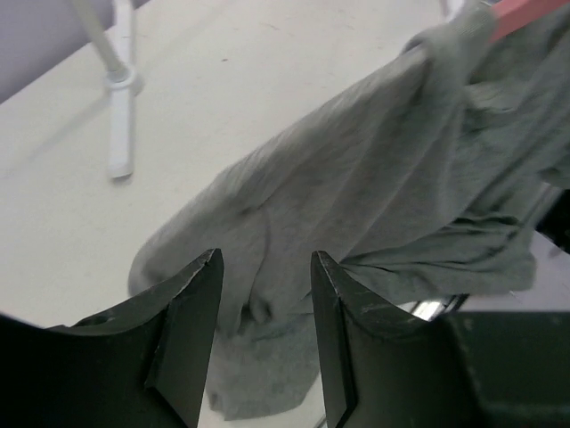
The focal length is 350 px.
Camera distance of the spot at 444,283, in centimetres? The spot at 444,283 sits about 42.8 centimetres away.
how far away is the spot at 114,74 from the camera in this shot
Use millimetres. Somewhere near 555 millimetres.
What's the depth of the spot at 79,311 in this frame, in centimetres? Estimated at 46.1 centimetres.
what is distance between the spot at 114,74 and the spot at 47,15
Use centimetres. Somewhere around 15.5 centimetres.
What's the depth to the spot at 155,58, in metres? Maybe 0.611 metres.
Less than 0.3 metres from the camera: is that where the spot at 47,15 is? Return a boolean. False
